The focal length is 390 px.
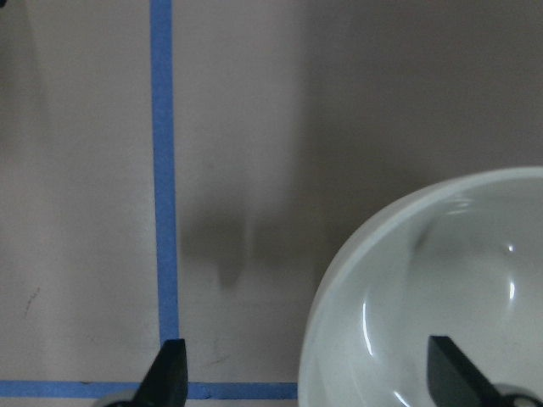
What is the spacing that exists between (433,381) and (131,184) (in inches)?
6.12

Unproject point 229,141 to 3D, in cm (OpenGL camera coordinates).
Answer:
(-2.1, 3.1, -19.0)

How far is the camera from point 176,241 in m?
0.198

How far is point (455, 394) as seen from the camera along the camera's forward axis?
4.80 inches

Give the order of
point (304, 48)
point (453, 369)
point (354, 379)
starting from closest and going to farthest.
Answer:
point (453, 369) → point (304, 48) → point (354, 379)

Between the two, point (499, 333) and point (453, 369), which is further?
point (499, 333)

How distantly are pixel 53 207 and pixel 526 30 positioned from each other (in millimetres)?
245

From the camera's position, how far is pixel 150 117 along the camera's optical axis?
18.7 cm

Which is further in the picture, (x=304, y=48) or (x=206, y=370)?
(x=206, y=370)

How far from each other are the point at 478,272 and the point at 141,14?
209mm

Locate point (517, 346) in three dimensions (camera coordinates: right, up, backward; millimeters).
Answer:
(133, -77, -214)

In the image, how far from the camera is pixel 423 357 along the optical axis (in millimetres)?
213

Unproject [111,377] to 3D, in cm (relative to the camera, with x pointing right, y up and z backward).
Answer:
(-8.7, -9.2, -21.0)

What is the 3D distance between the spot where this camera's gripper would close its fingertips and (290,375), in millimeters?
64

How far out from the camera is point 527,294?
20.9 centimetres

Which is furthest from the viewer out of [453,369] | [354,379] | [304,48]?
[354,379]

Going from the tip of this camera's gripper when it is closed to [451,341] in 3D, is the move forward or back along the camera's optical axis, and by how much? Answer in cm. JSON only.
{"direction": "back", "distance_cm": 2.3}

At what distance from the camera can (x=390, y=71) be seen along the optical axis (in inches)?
7.39

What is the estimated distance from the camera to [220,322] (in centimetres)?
20.7

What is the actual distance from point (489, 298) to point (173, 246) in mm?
168

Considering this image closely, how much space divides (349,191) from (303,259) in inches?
1.66

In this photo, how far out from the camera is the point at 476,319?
8.29 inches

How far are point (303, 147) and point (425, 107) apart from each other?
6.2 centimetres

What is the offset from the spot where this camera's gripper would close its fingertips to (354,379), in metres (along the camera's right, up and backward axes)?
(0.029, -0.034, -0.045)

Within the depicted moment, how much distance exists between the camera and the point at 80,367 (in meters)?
0.208

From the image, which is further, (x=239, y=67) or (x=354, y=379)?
(x=354, y=379)

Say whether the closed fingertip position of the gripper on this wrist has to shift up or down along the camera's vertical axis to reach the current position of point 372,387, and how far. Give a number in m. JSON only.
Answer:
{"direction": "down", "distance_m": 0.039}
